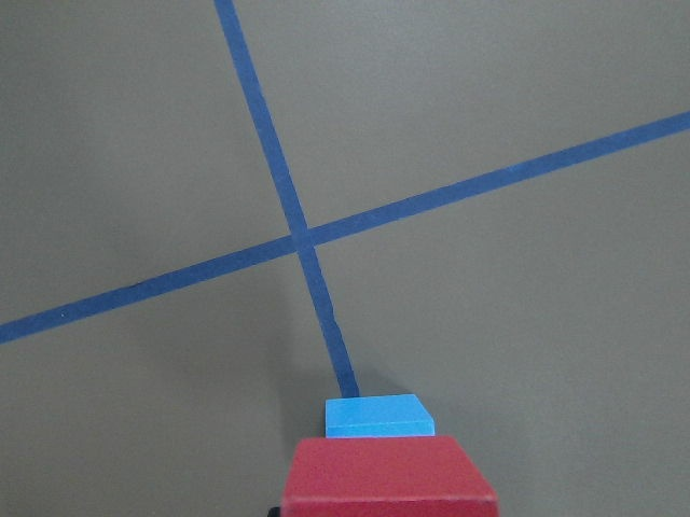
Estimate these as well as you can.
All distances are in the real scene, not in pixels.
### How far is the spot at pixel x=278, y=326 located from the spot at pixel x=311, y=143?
The distance of the spot at pixel x=278, y=326 from the spot at pixel x=311, y=143 is about 10.4 cm.

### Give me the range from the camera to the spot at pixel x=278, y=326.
From the lens, the spot at pixel x=278, y=326 is about 27.7 cm away.

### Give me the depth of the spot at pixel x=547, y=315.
The spot at pixel x=547, y=315 sits 28.1 cm from the camera.

